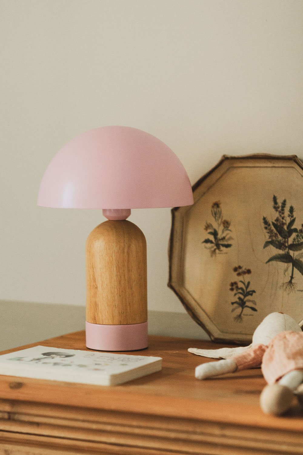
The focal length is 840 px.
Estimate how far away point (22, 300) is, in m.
1.721
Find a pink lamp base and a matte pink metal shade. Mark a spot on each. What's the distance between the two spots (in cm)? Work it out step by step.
Pink lamp base: pixel (117, 336), depth ≈ 138.1 cm
Matte pink metal shade: pixel (115, 172), depth ≈ 130.1 cm
Offset in the image plane ≈ 26.4 cm
Depth offset = 138.1 − 130.1 = 8.0 cm
Distance = √(offset in the image plane² + depth offset²) = √(26.4² + 8.0²) = 27.6 cm
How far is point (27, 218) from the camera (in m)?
1.704
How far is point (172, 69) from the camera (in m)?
1.557
